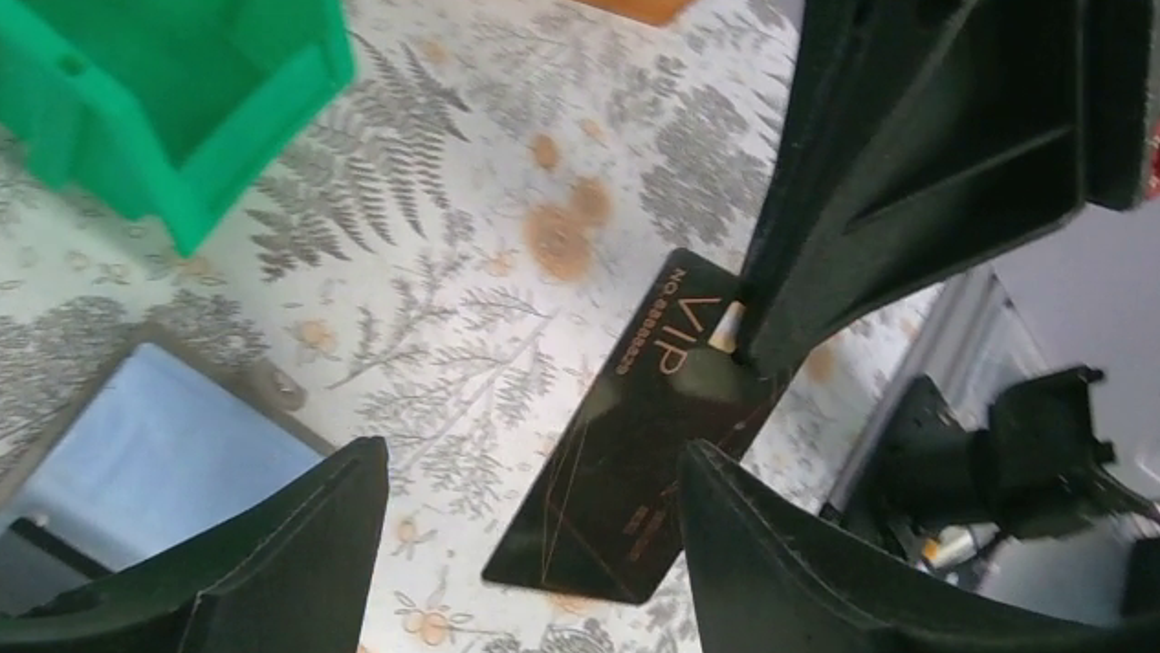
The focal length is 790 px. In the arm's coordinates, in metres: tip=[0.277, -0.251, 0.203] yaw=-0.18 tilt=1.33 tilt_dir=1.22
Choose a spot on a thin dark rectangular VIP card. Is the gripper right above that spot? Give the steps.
Thin dark rectangular VIP card: at (590, 540)
Going straight down, the gripper lands at: (243, 563)
Offset right in the image ≈ 0.025 m
Offset up in the image ≈ -0.013 m, after correcting for the viewing angle (in raw pixels, the point is above the landing spot)
Image right, in the arm's axes = (cos(yaw), sin(yaw)) = (cos(-0.18), sin(-0.18)) = (0.984, -0.179)
Image up, in the arm's axes = (-sin(yaw), cos(yaw)) = (0.179, 0.984)
Move = offset right × image right + offset up × image up = 0.025 × (0.984, -0.179) + (-0.013) × (0.179, 0.984) = (0.022, -0.017) m
Target = tip + move = (0.277, -0.251) + (0.022, -0.017) = (0.299, -0.268) m
Length of the move = √(0.022² + (-0.017)²) = 0.028 m
Lined up (within 0.02 m)? 0.028 ≥ 0.02, so no
